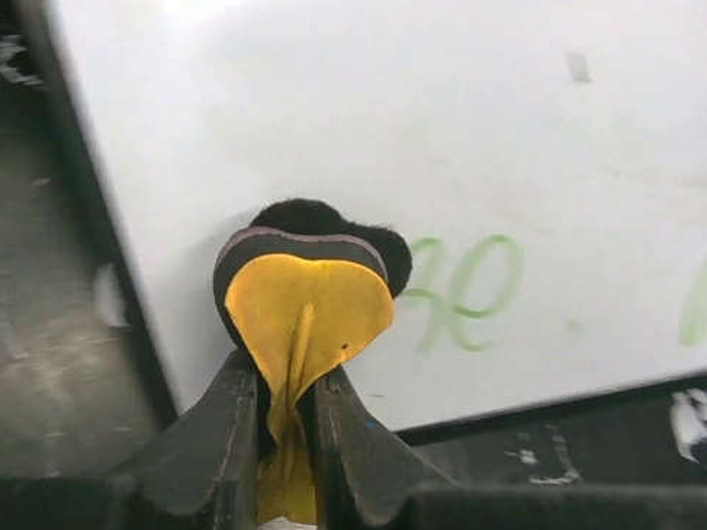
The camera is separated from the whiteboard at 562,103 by 13.9 cm.
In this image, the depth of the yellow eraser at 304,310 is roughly 11.8 cm.
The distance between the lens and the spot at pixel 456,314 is 15.3 cm.
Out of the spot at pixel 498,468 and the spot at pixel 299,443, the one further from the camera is the spot at pixel 498,468.
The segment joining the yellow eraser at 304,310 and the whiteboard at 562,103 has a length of 7.1 cm.
